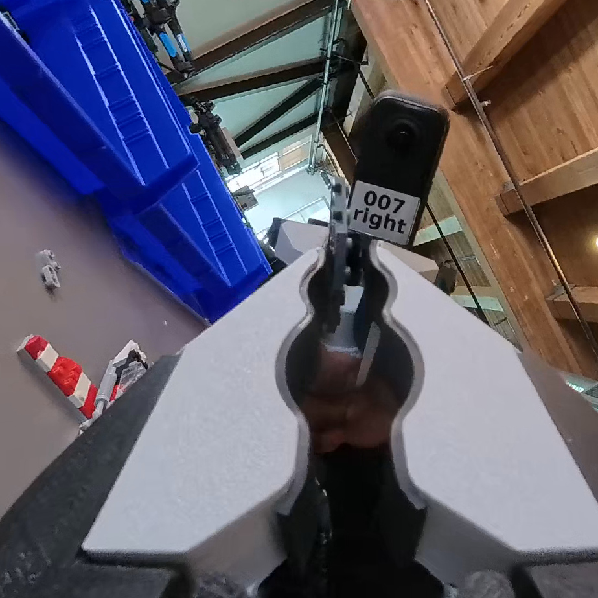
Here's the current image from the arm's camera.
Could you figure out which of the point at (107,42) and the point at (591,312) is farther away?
The point at (591,312)
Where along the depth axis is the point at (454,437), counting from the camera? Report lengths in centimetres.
About 7.6 centimetres
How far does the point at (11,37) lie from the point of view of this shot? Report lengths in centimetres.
About 34.7 centimetres
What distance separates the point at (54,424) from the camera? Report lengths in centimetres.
About 25.5 centimetres
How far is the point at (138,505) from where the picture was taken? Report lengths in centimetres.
About 7.1 centimetres
